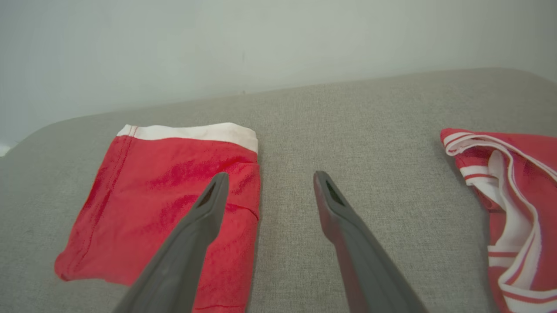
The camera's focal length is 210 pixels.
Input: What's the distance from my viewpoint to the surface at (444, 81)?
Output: That's 12.4 in.
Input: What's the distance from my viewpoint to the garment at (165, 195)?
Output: That's 7.5 in.
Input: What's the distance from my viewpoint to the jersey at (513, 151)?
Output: That's 6.9 in.
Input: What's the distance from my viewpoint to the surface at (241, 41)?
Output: That's 18.1 in.
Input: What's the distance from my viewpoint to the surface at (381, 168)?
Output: That's 8.8 in.
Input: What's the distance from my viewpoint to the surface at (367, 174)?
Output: That's 8.8 in.
